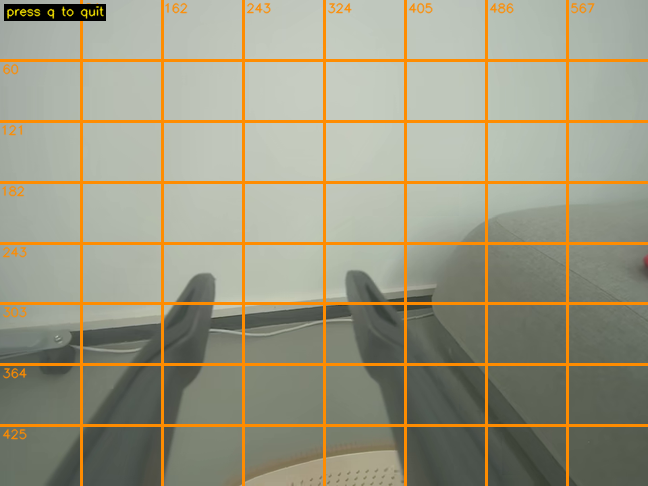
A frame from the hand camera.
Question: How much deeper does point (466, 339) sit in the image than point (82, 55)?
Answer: 0.210 metres

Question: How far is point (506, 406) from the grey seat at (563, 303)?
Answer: 0.208 metres

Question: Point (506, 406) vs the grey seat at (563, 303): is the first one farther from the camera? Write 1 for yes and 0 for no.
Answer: 1

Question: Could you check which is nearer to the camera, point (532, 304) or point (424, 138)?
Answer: point (532, 304)

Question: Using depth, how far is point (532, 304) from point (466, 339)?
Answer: 0.157 metres

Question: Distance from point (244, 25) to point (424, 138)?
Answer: 0.370 metres

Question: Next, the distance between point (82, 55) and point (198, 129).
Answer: 0.182 metres

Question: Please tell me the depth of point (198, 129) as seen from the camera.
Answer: 0.517 metres

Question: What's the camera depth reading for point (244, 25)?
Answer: 0.465 metres

